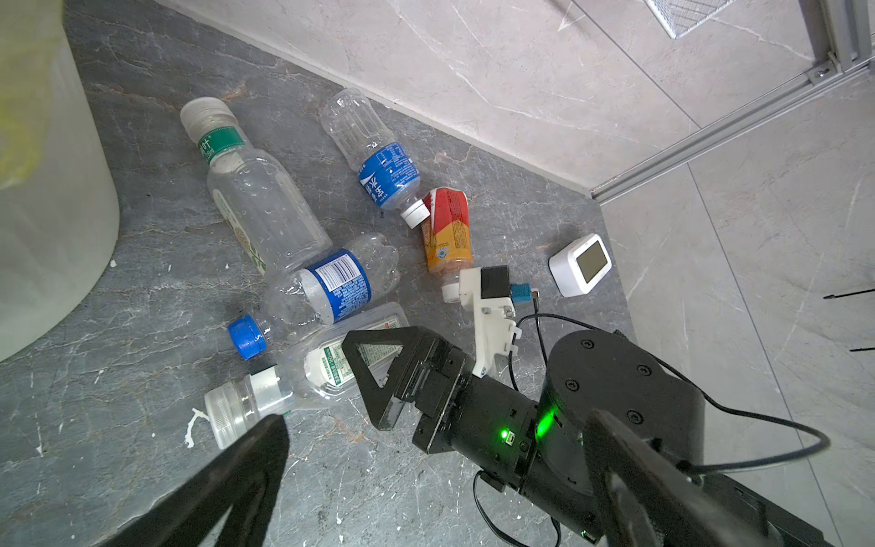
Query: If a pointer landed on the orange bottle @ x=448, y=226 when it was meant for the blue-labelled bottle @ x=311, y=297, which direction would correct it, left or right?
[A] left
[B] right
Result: [A]
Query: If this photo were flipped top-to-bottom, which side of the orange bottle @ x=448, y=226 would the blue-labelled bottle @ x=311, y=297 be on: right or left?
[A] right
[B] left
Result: [B]
